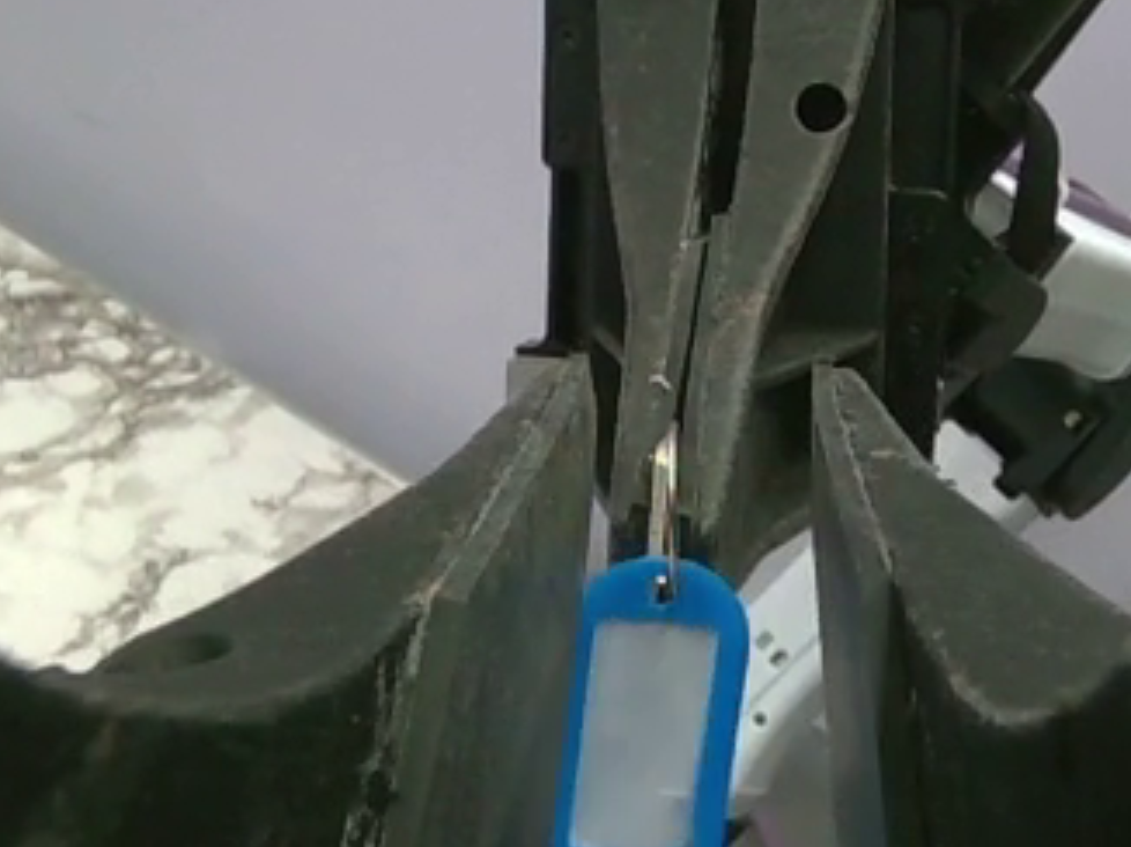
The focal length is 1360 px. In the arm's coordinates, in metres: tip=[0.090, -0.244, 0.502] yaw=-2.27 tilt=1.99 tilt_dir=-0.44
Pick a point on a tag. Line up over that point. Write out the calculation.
Tag: pixel (660, 668)
Going straight down, the gripper lands at: (608, 550)
Error right in the image ~ 0.011 m
Error up in the image ~ -0.007 m
Image right, in the arm's axes = (cos(yaw), sin(yaw)) = (cos(-2.27), sin(-2.27)) = (-0.644, -0.765)
Image up, in the arm's axes = (-sin(yaw), cos(yaw)) = (0.765, -0.644)
Move = error right * image right + error up * image up = 0.011 * (-0.644, -0.765) + (-0.007) * (0.765, -0.644) = (-0.012, -0.004) m
Target = tip + move = (0.090, -0.244) + (-0.012, -0.004) = (0.078, -0.248) m
Distance to move = sqrt((-0.012)**2 + (-0.004)**2) = 0.013 m
Lined up already (within 0.02 m)? 0.013 < 0.02, so yes
